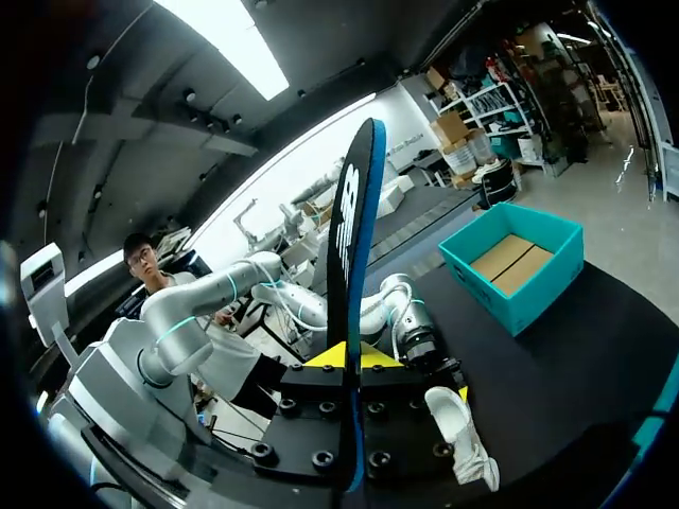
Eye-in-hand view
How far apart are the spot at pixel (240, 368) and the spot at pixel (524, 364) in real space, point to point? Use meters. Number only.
1.233

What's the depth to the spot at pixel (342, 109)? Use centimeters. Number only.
382.4

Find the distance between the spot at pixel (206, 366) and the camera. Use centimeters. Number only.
87.6

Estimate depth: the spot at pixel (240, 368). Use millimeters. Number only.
992

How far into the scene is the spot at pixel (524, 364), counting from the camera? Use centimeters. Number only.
33.5

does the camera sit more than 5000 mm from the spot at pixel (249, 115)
no

